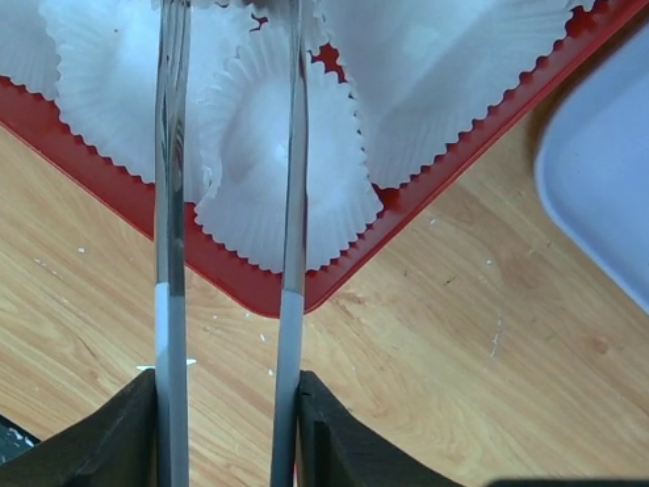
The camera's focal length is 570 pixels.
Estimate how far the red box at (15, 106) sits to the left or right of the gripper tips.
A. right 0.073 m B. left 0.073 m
B
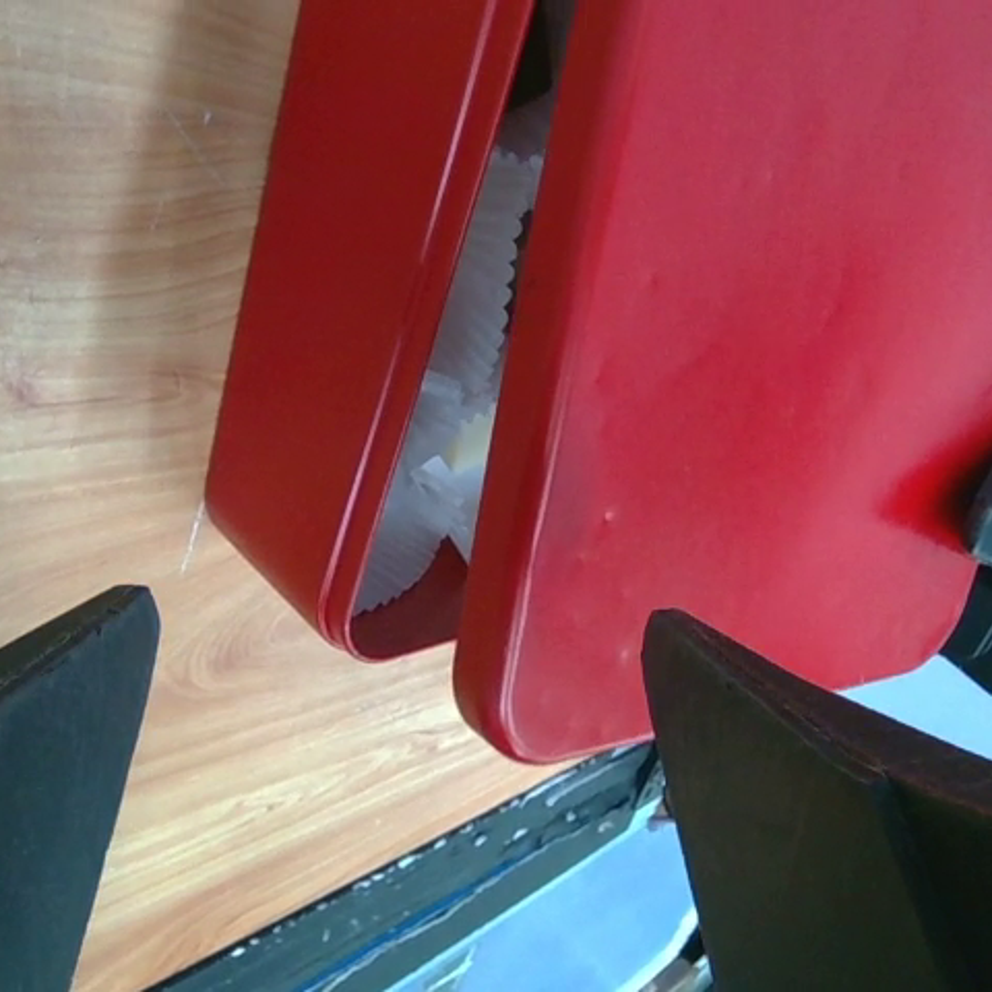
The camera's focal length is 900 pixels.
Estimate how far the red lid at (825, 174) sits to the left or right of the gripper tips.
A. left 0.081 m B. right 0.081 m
B
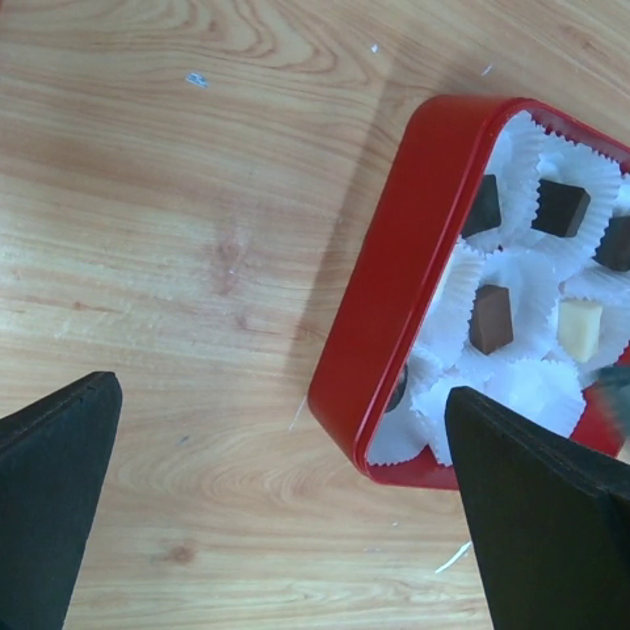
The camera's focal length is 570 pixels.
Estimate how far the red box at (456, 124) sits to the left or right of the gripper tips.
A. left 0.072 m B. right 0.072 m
B
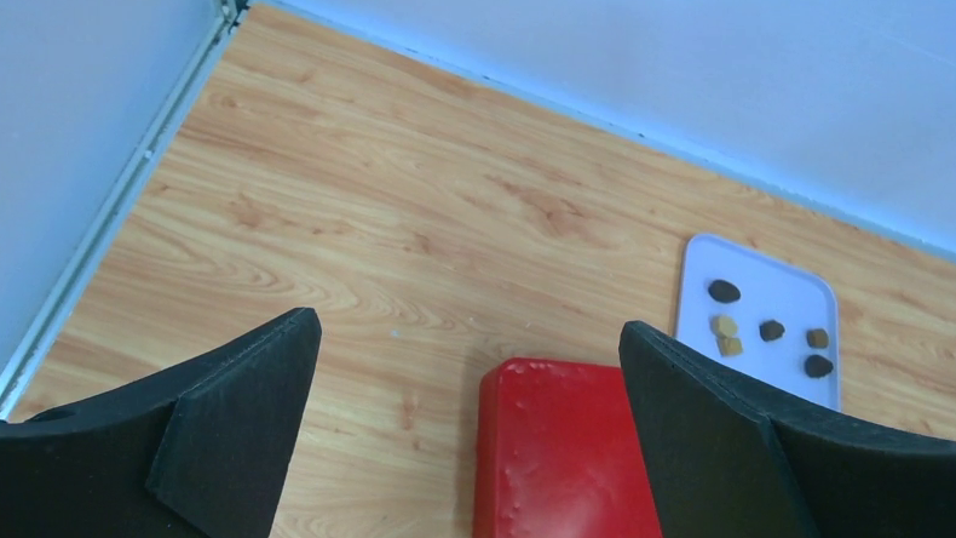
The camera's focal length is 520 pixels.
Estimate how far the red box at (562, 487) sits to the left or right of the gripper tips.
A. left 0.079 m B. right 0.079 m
B
